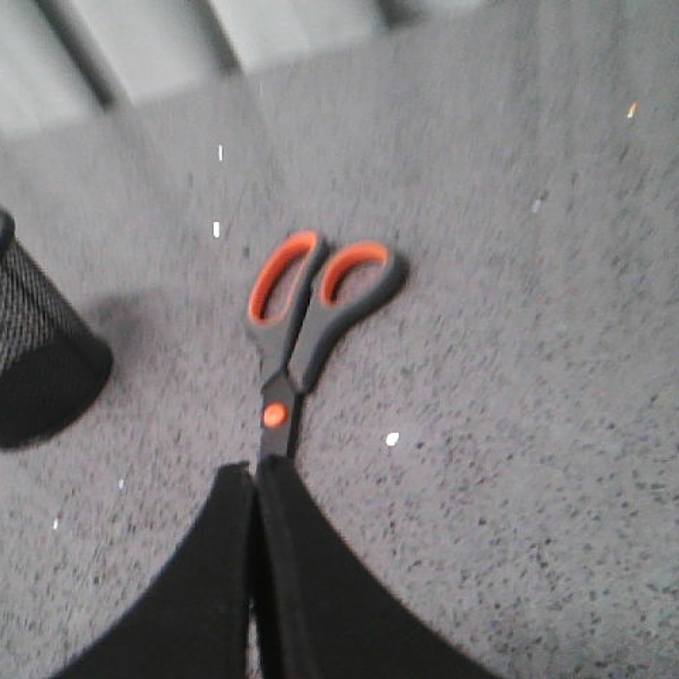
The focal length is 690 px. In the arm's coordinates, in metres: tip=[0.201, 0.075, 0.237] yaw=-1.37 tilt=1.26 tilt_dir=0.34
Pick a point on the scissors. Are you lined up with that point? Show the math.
Scissors: at (296, 340)
Going straight down, the gripper lands: below the picture
Gap right in the picture ≈ -0.027 m
Gap up in the picture ≈ 0.171 m
Picture right, in the arm's axes = (cos(yaw), sin(yaw)) = (cos(-1.37), sin(-1.37)) = (0.199, -0.980)
Picture up, in the arm's axes = (-sin(yaw), cos(yaw)) = (0.980, 0.199)
Move = gap right × picture right + gap up × picture up = -0.027 × (0.199, -0.980) + 0.171 × (0.980, 0.199) = (0.162, 0.060) m
Target = tip + move = (0.201, 0.075) + (0.162, 0.060) = (0.363, 0.135) m
Length of the move = √(0.162² + 0.060²) = 0.173 m
Lined up (within 0.02 m)? 0.173 ≥ 0.02, so no
